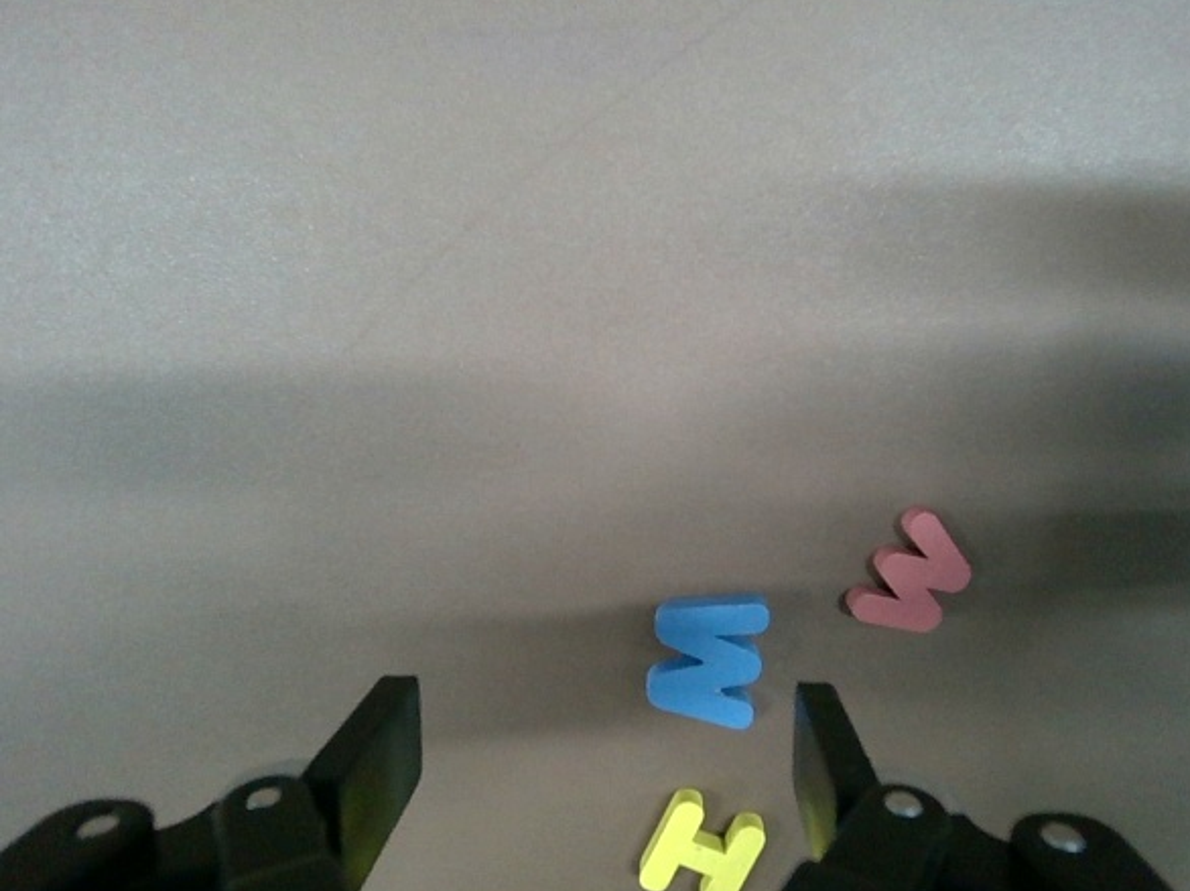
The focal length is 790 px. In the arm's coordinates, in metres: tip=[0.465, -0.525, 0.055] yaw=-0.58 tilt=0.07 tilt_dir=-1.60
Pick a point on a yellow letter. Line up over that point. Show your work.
Yellow letter: at (703, 853)
Spot straight below the gripper: (612, 619)
Gap right in the picture ≈ 0.025 m
Gap up in the picture ≈ -0.071 m
Picture right, in the arm's axes = (cos(yaw), sin(yaw)) = (cos(-0.58), sin(-0.58)) = (0.836, -0.548)
Picture up, in the arm's axes = (-sin(yaw), cos(yaw)) = (0.548, 0.836)
Move = gap right · picture right + gap up · picture up = 0.025 · (0.836, -0.548) + (-0.071) · (0.548, 0.836) = (-0.018, -0.073) m
Goal = tip + move = (0.465, -0.525) + (-0.018, -0.073) = (0.447, -0.598) m
Distance to move = √((-0.018)² + (-0.073)²) = 0.075 m
Lined up to begin with (within 0.02 m)? 0.075 ≥ 0.02, so no
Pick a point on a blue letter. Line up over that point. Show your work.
Blue letter: at (711, 662)
Spot straight below the gripper: (612, 619)
Gap right in the picture ≈ 0.027 m
Gap up in the picture ≈ -0.011 m
Picture right, in the arm's axes = (cos(yaw), sin(yaw)) = (cos(-0.58), sin(-0.58)) = (0.836, -0.548)
Picture up, in the arm's axes = (-sin(yaw), cos(yaw)) = (0.548, 0.836)
Move = gap right · picture right + gap up · picture up = 0.027 · (0.836, -0.548) + (-0.011) · (0.548, 0.836) = (0.017, -0.024) m
Goal = tip + move = (0.465, -0.525) + (0.017, -0.024) = (0.482, -0.549) m
Distance to move = √(0.017² + (-0.024)²) = 0.029 m
Lined up to begin with (within 0.02 m)? 0.029 ≥ 0.02, so no
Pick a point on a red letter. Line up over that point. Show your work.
Red letter: at (910, 571)
Spot straight below the gripper: (612, 619)
Gap right in the picture ≈ 0.083 m
Gap up in the picture ≈ 0.014 m
Picture right, in the arm's axes = (cos(yaw), sin(yaw)) = (cos(-0.58), sin(-0.58)) = (0.836, -0.548)
Picture up, in the arm's axes = (-sin(yaw), cos(yaw)) = (0.548, 0.836)
Move = gap right · picture right + gap up · picture up = 0.083 · (0.836, -0.548) + 0.014 · (0.548, 0.836) = (0.077, -0.034) m
Goal = tip + move = (0.465, -0.525) + (0.077, -0.034) = (0.542, -0.559) m
Distance to move = √(0.077² + (-0.034)²) = 0.084 m
Lined up to begin with (within 0.02 m)? 0.084 ≥ 0.02, so no
